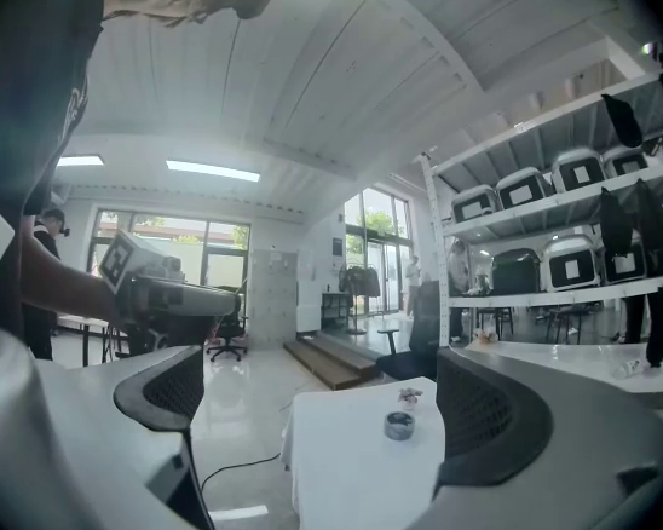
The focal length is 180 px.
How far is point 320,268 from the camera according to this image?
13.539ft

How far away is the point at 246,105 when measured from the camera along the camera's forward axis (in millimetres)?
1444

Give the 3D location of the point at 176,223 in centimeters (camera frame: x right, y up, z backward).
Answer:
(-302.9, 81.9, -286.4)

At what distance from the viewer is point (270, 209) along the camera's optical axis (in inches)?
144.88

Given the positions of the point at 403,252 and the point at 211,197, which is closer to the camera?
the point at 211,197

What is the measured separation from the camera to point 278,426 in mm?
1158

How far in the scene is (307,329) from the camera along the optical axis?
3.456m

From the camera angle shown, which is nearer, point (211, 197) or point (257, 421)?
point (257, 421)

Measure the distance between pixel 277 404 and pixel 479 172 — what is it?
2.588 m

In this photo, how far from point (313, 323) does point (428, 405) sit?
310.7cm

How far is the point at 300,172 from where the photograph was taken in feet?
8.863

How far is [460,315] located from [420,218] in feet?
15.305

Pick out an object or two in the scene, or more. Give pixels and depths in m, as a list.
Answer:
- tape (399, 425): 0.459 m

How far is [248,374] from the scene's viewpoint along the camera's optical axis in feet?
6.558

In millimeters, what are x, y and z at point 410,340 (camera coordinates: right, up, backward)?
(772, -732, -1649)

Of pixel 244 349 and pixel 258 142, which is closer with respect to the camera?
pixel 258 142

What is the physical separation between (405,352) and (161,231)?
14.428ft

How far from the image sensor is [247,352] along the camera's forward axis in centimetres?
270.8
